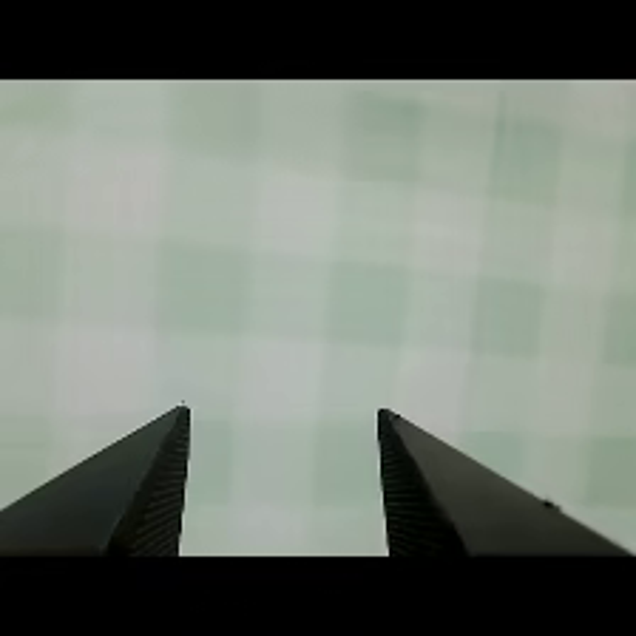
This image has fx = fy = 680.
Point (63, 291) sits 28.9 centimeters from the camera.
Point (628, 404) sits 37.5 centimeters from the camera.
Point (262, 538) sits 32.2 centimeters from the camera.
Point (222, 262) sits 30.7 centimeters from the camera.
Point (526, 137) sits 34.6 centimeters from the camera.
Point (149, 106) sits 29.4 centimeters from the camera.
